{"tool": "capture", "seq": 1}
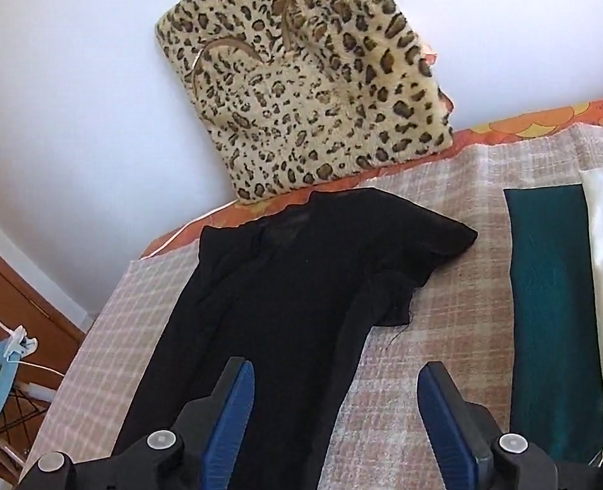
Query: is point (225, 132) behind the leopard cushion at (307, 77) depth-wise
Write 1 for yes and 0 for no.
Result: 1
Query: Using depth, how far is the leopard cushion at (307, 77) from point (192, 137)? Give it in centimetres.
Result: I get 32.6 centimeters.
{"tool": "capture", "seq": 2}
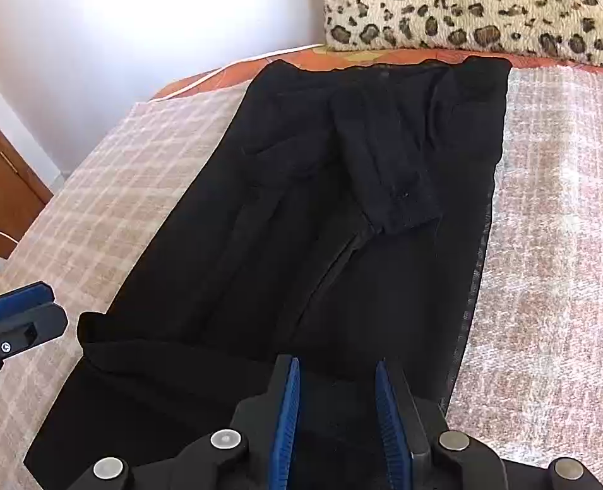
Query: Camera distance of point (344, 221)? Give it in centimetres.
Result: Its depth is about 20.3 centimeters.
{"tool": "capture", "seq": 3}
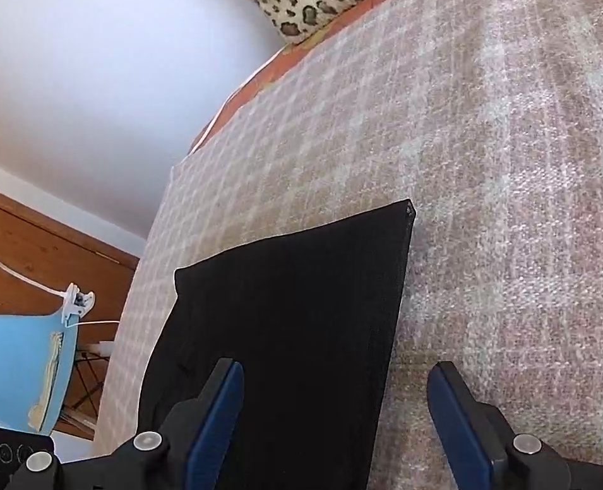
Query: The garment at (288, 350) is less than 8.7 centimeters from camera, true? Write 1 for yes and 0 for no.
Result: 0
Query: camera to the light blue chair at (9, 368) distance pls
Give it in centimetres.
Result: About 91.2 centimeters.
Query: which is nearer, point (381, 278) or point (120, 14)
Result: That would be point (381, 278).
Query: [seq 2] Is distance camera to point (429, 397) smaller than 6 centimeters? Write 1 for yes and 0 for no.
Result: 0
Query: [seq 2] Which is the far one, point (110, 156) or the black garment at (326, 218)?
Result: Probably point (110, 156).
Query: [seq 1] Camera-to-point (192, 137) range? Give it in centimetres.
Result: 72.3 centimeters from the camera.
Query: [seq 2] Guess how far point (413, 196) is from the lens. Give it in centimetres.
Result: Maybe 20.1 centimeters.
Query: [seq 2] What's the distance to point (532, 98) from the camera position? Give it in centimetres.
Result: Its depth is about 24.2 centimeters.
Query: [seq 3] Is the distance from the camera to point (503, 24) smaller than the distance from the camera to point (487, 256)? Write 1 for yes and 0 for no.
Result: 0
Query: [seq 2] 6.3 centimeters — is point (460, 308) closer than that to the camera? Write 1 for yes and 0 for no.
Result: 0
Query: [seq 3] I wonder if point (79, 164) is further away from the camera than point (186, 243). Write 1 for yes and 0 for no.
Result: 1
